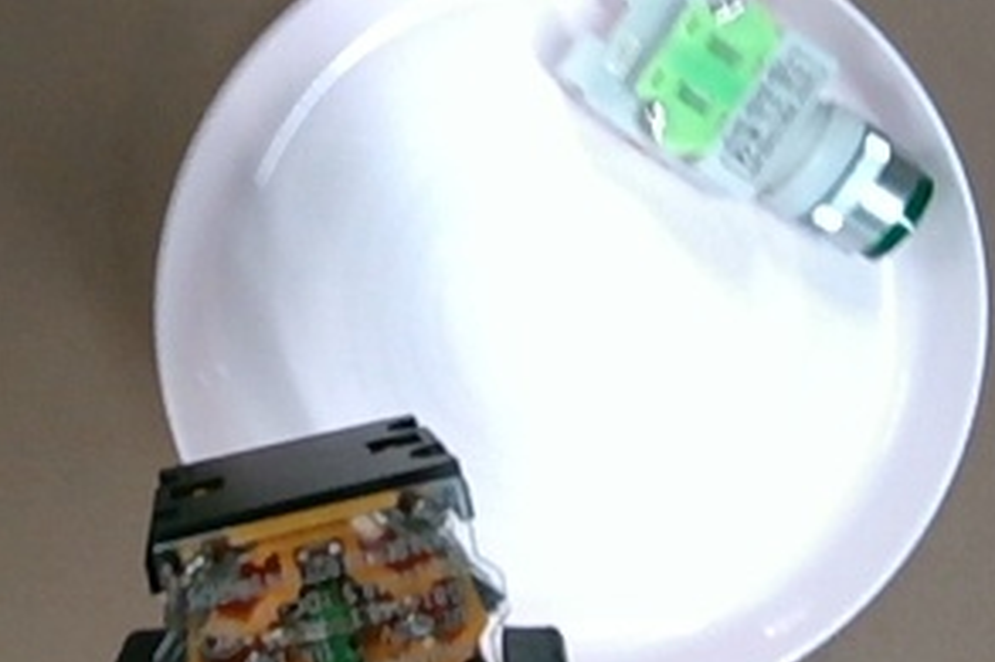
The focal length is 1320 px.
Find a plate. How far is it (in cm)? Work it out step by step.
Pixel: (704, 415)
Opposite edges: (250, 51), (940, 504)
Size in the image = √((940 − 250)² + (504 − 51)²) = 825 px
Physical size ≈ 18.0 cm
Distance = focal length × physical size / size in the image = 1320 × 18.0 / 825 = 28.8 cm
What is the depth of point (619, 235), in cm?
29.5
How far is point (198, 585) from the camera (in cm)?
13.5
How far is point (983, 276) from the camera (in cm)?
28.6
